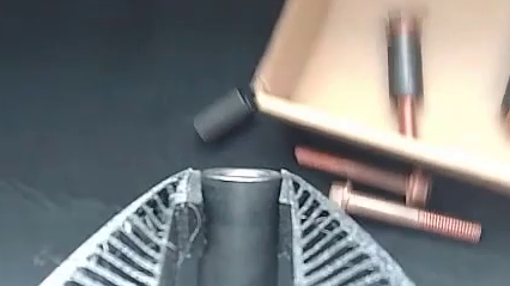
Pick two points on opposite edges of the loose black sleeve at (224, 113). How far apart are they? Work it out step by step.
Real size: about 2.2 cm
Opposite edges: (215, 99), (235, 129)
Size in pixels = sqrt((235 - 215)^2 + (129 - 99)^2) = 36 px
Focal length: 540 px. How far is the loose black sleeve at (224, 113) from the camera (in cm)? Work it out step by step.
Distance = focal length * real size / size in pixels = 540 * 2.2 / 36 = 33.0 cm
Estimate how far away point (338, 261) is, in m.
0.101
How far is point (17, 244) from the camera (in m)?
0.383
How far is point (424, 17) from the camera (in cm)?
30.1
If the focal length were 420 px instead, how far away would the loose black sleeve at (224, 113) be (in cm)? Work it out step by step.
Distance = focal length * real size / size in pixels = 420 * 2.2 / 36 = 25.7 cm
